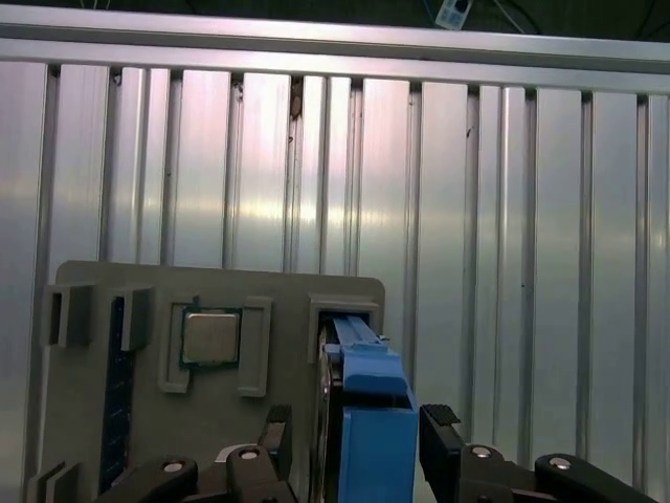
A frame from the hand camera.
- measured depth of the square processor chip at (211,339) (mm): 252
- the spot at pixel (271,178) distance from lens (mm): 275
- point-to-point distance the spot at pixel (389,245)–the square processor chip at (211,339) (mm): 127
- depth reading for the spot at pixel (401,191) (mm): 278
- dist the spot at pixel (271,178) to the spot at pixel (647,127) (mm): 264
- the spot at pixel (426,38) range from camera (mm): 280
- the spot at pixel (616,276) camera depth (mm): 282
